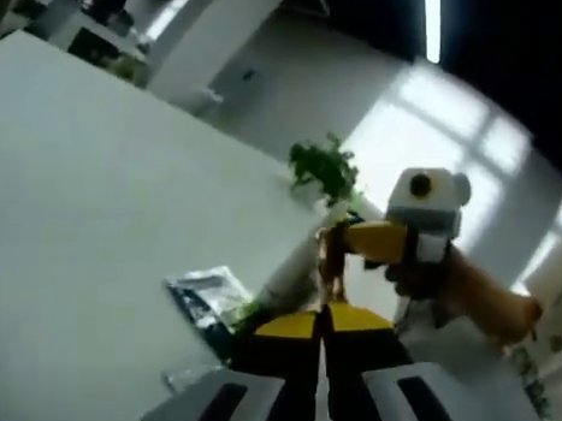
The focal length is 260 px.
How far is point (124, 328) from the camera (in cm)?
14.5
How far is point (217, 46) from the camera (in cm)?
249.0
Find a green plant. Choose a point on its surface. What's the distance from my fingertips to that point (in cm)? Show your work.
Where the fingertips would meet: pixel (308, 286), depth ≈ 12.4 cm
Green plant: pixel (325, 165), depth ≈ 113.3 cm
Forward = object depth - fingertip depth = 113.3 - 12.4 = 100.9 cm
Right of the fingertips ≈ 5.5 cm
Down from the fingertips ≈ -15.1 cm
Total distance = sqrt(forward^2 + right^2 + down^2) = sqrt(100.9^2 + 5.5^2 + (-15.1)^2) = 102.2 cm
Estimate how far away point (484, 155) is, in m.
2.241
